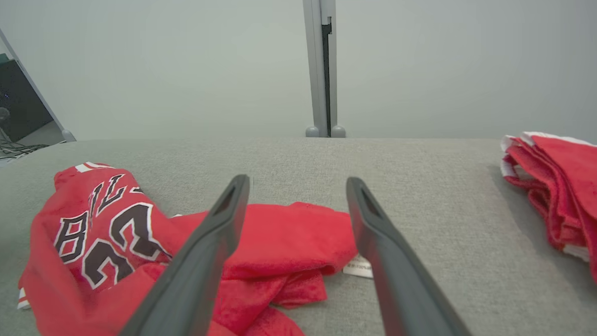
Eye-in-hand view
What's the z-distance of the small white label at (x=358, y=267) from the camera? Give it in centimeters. 18.7 centimeters
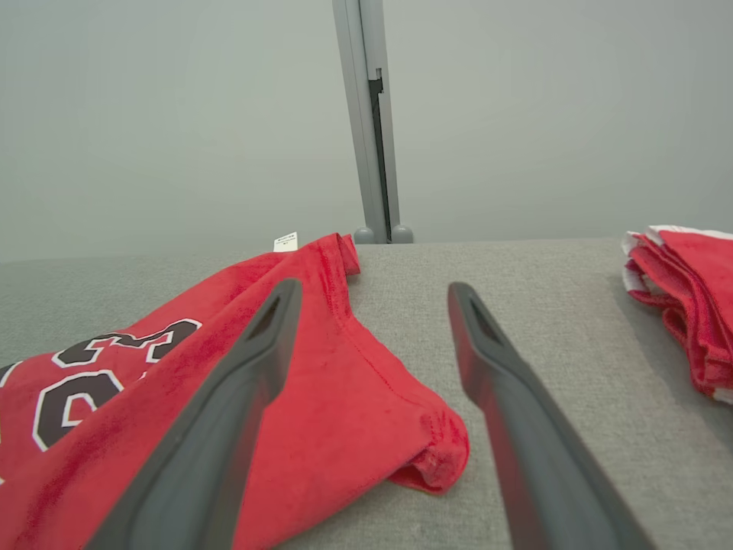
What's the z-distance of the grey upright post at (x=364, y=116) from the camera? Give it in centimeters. 57.5 centimeters
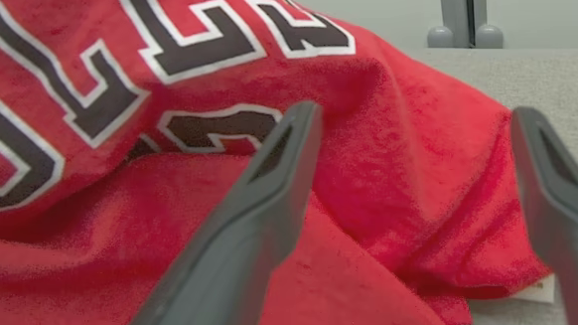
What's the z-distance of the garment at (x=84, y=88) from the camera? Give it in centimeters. 13.9 centimeters
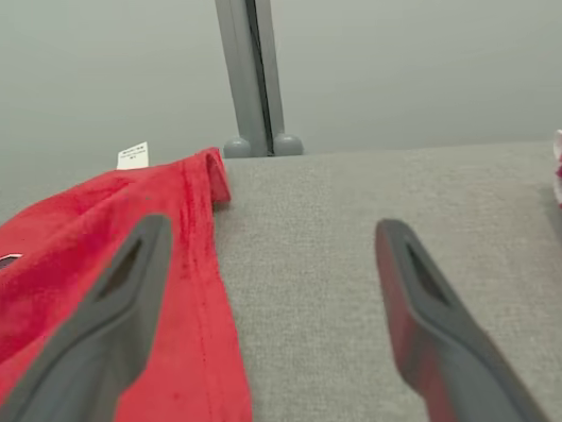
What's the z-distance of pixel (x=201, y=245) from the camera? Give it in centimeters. 29.0 centimeters
